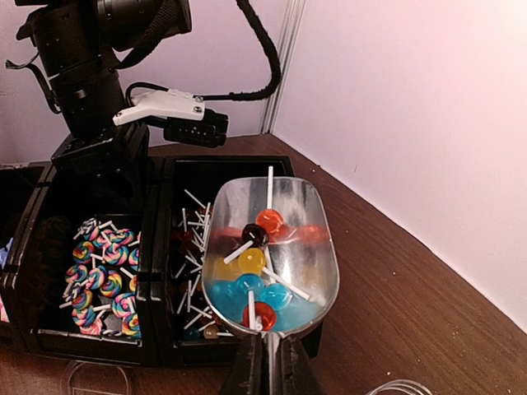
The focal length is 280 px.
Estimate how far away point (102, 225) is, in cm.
25.7
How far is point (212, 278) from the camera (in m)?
0.11
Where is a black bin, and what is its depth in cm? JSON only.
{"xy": [200, 174], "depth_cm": 26.6}
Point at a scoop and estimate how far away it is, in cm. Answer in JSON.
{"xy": [299, 291], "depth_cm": 11.6}
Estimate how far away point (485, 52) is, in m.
0.34
